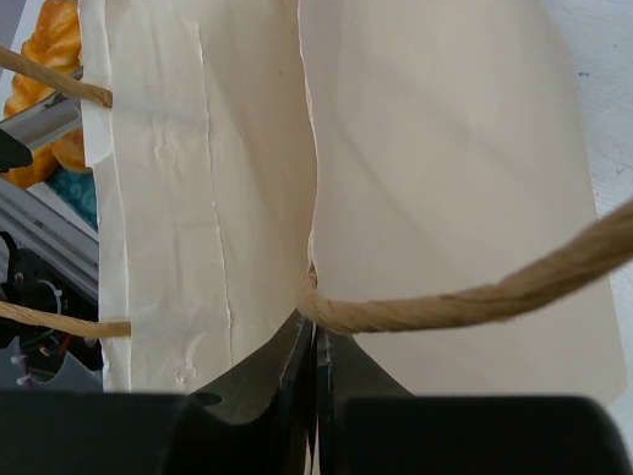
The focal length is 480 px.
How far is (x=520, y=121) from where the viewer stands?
1.125 feet

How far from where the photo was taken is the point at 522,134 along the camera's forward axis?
1.123ft

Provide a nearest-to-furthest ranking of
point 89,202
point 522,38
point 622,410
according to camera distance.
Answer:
point 622,410 → point 522,38 → point 89,202

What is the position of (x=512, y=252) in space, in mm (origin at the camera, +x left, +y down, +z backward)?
(-133, 10, -320)

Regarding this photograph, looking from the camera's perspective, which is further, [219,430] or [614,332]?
[614,332]

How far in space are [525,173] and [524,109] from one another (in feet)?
0.16

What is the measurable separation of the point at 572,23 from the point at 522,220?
16.2cm

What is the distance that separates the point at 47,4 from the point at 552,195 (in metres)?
0.59

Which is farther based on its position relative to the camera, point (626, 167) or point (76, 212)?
point (76, 212)

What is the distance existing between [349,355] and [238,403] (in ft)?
0.10

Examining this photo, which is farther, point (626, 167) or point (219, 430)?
point (626, 167)

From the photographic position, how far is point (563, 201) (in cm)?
33.7

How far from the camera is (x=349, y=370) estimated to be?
8.9 centimetres

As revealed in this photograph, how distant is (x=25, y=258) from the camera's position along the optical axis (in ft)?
2.09

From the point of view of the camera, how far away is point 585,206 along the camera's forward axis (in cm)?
33.9

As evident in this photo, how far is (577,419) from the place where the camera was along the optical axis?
3.3 cm

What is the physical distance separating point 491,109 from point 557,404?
13.35 inches

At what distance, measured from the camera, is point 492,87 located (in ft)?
1.11

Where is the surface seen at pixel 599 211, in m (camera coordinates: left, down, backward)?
(-0.207, -0.019, -0.340)

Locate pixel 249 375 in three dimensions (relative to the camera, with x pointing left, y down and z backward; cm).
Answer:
(1.2, 2.5, -8.7)

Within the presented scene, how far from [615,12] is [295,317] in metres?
0.37

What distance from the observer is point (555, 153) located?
0.34 m

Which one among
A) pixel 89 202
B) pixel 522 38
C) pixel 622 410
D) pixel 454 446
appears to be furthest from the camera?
pixel 89 202
